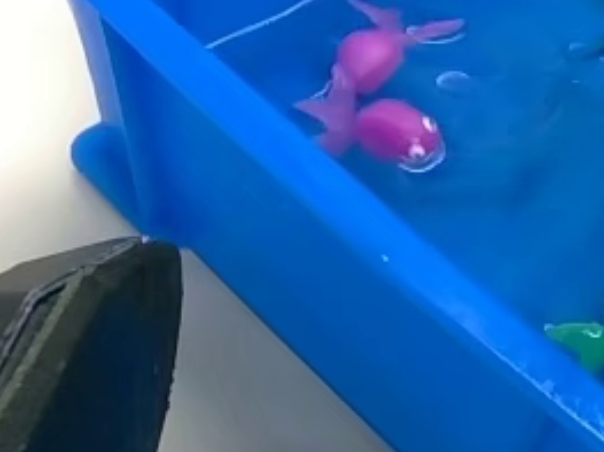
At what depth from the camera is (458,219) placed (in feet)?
0.76

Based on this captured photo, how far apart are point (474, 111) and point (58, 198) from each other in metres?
0.11

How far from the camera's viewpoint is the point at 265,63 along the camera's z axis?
0.25m

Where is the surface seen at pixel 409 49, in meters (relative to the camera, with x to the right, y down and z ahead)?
(0.031, -0.050, 0.263)

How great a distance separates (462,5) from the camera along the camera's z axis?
0.899 feet

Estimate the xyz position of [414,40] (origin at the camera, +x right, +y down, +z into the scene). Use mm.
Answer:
(33, -54, 266)

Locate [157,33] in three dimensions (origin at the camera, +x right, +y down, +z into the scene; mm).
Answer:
(-25, -34, 169)

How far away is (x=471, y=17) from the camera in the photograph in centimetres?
27.2

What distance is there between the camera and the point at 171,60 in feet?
0.54

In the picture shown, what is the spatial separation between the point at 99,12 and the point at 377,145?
0.284 ft

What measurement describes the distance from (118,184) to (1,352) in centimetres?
16.9

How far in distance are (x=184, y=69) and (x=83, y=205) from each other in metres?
0.09

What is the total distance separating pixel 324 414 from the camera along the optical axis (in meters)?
0.21

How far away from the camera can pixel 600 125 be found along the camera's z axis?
0.25 meters

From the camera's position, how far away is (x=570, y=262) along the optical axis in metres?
0.22

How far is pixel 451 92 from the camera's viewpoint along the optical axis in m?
0.26

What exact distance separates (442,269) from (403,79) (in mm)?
125
